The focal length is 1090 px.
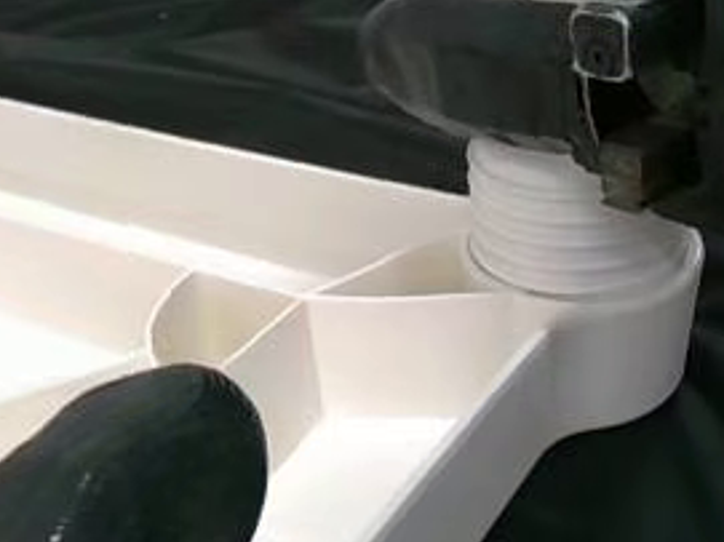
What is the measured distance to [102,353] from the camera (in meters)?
0.298

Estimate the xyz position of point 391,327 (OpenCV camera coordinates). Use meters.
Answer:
(0.008, 0.014, 0.263)

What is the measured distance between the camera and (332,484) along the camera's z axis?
0.830ft

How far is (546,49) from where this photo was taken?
19.1cm

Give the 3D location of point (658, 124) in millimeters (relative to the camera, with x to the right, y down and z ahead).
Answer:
(51, -25, 185)

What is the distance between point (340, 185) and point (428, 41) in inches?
3.05

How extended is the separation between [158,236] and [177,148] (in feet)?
0.099

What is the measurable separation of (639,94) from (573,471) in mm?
105

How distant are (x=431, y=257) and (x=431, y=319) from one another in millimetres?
29

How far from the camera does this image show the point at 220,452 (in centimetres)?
8.9

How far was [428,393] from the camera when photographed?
0.872ft

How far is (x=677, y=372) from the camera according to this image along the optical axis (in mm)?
269

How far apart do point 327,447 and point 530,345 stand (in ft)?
0.188

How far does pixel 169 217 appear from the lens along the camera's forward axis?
333 millimetres

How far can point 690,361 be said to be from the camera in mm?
285

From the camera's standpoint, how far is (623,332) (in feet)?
0.823

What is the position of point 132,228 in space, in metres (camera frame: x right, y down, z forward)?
(-0.069, -0.012, 0.341)

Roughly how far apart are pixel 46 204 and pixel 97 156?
2.9 cm
